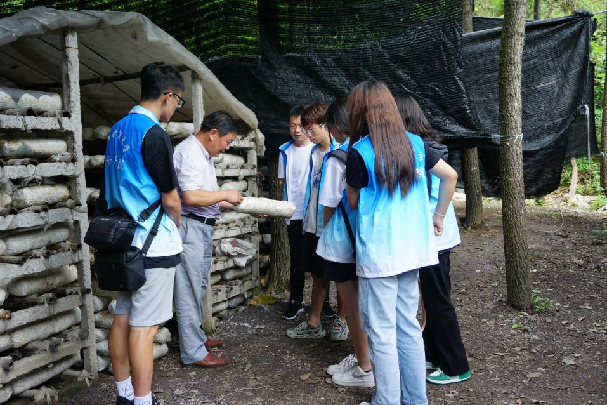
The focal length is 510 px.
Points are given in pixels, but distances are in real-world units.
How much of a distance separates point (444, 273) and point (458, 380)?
0.84 metres

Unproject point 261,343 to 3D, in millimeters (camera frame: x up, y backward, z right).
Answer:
(-1307, -4754, -388)

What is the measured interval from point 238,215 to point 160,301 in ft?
8.39

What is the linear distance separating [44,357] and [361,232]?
2326 mm

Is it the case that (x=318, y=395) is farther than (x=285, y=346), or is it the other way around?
(x=285, y=346)

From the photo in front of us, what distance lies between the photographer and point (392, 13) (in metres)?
5.36

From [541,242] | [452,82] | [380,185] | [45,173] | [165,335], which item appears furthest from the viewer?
[541,242]

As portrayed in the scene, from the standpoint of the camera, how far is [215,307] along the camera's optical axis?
5.27 metres

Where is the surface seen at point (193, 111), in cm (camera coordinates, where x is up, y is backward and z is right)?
(88, -497, -106)

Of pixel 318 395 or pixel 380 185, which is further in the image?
pixel 318 395

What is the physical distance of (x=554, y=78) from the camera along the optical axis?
620 cm

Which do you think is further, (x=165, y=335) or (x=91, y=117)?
(x=91, y=117)

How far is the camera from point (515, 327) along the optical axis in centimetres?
475

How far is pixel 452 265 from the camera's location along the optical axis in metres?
6.87

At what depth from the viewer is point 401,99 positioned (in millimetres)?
3447

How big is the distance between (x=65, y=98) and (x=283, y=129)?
2.66 m

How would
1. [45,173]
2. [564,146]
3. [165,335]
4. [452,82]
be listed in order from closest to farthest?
[45,173], [165,335], [452,82], [564,146]

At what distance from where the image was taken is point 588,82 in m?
6.71

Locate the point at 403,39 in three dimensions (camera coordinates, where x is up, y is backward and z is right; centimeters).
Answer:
(170, -535, 104)

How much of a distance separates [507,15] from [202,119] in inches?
123

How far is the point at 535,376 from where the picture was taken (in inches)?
151

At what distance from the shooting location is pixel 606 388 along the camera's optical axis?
11.8 ft

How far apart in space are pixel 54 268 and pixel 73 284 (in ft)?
1.04
